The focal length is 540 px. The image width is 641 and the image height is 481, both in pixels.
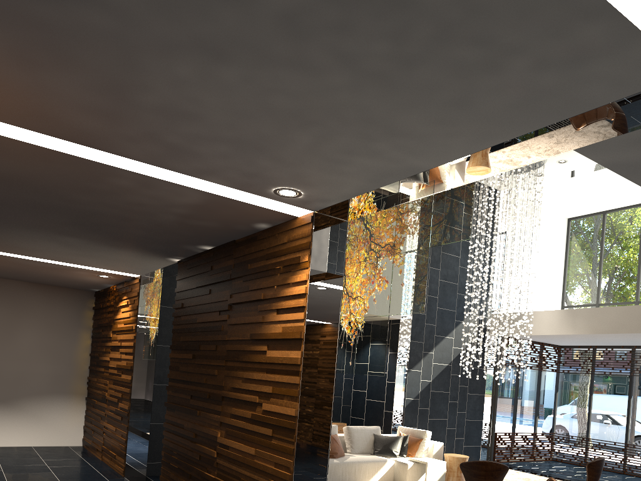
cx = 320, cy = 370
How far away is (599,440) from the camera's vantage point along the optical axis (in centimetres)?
1215

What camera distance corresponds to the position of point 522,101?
220 centimetres

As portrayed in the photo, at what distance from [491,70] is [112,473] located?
23.4 ft

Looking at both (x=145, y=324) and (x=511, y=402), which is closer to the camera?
(x=145, y=324)

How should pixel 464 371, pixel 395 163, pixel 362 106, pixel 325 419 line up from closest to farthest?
pixel 362 106 → pixel 395 163 → pixel 325 419 → pixel 464 371

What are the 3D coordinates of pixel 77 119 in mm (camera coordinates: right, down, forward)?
(-1220, -1255, 2708)

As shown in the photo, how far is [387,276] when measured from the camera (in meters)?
5.07

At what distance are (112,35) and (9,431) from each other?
28.6 feet

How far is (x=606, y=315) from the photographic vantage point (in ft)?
32.7

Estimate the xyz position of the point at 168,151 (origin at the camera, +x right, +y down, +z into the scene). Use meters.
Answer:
(-0.85, -1.22, 3.02)

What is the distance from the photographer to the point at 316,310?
3.96 meters

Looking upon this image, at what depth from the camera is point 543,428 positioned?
42.6 ft

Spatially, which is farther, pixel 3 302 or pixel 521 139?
pixel 3 302

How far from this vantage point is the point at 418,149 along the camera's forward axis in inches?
108

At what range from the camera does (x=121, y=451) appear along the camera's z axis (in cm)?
762

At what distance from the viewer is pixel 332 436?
797cm

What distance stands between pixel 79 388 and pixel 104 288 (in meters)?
1.91

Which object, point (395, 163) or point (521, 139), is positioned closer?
point (521, 139)

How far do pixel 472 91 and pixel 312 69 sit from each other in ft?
2.10

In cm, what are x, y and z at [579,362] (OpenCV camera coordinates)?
(613, -17, 1275)

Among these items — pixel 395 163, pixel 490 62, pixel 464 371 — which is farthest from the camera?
pixel 464 371

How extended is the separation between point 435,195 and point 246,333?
2.01 metres

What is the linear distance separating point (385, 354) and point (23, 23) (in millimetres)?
3668
